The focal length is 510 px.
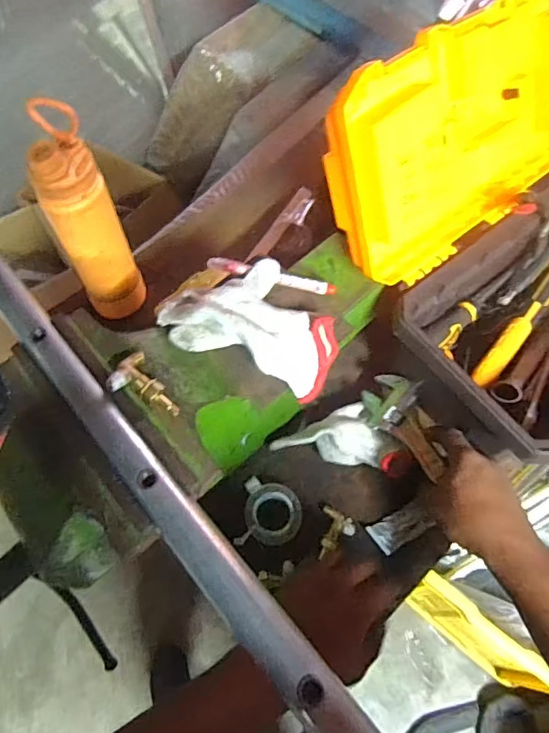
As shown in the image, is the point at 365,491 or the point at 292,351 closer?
the point at 292,351

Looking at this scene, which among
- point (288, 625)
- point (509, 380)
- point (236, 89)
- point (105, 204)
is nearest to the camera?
point (288, 625)

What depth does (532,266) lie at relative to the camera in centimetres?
66.0

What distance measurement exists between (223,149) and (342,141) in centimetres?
96.6

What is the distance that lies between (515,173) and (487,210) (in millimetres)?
73

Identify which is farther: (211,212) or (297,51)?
(297,51)

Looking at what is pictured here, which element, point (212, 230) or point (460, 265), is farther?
point (212, 230)

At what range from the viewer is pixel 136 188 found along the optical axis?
1.502m

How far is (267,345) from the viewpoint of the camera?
44.9 cm

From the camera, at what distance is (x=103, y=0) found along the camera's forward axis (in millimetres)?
1571

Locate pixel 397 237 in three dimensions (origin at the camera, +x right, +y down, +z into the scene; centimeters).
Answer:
(12.3, -13.1, 50.9)

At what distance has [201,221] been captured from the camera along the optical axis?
2.530 ft

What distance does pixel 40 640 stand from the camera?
3.749 feet

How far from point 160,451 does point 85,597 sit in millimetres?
927

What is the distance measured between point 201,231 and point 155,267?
9.3 cm

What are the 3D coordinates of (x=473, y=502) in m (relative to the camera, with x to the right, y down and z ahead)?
(0.169, 0.114, 0.456)

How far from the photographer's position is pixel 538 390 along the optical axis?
1.929 ft

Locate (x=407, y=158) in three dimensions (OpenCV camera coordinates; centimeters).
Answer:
(12.5, -19.7, 47.1)

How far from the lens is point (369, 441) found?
585 millimetres

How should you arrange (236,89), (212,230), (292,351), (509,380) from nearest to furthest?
(292,351)
(509,380)
(212,230)
(236,89)

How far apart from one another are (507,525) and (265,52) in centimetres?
130.1

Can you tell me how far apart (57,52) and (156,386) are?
169.1cm

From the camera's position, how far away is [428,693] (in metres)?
1.181
